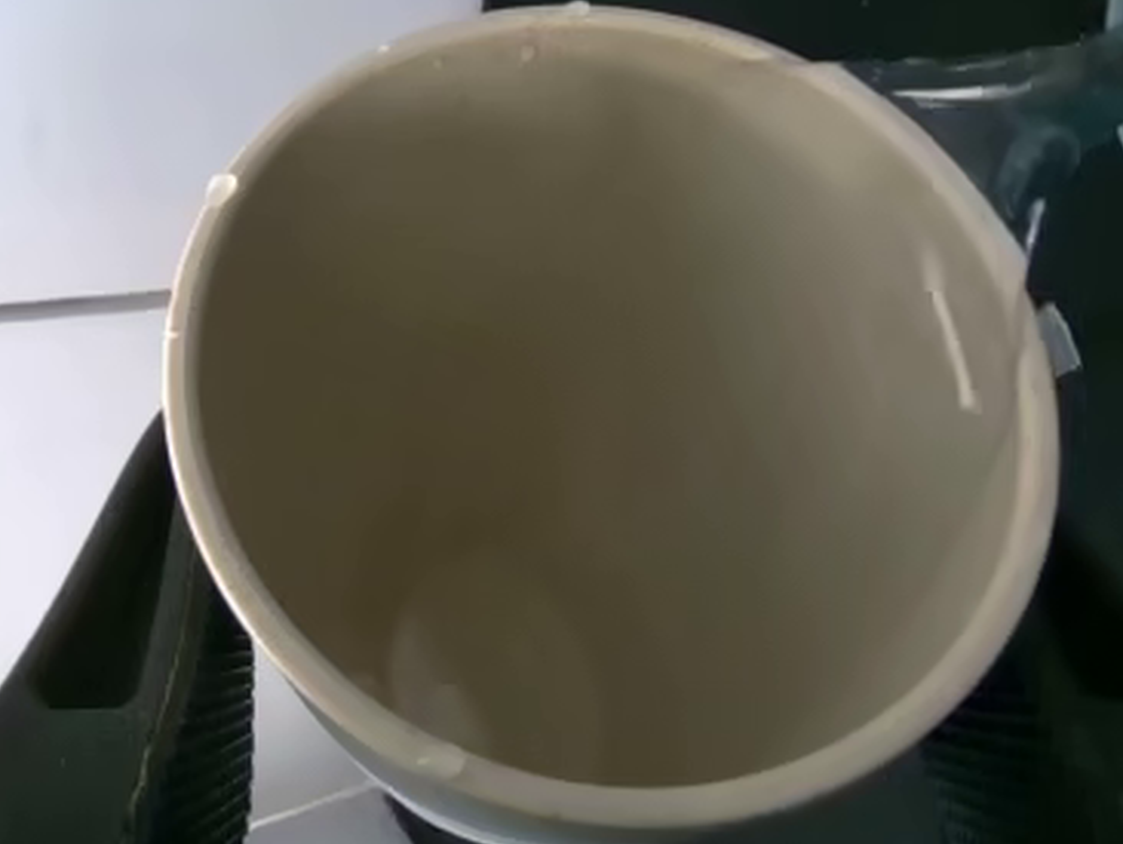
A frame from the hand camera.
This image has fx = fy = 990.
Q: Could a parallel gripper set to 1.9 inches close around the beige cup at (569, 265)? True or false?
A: false
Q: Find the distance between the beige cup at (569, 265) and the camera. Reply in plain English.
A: The estimated depth of the beige cup at (569, 265) from the camera is 4.7 inches.
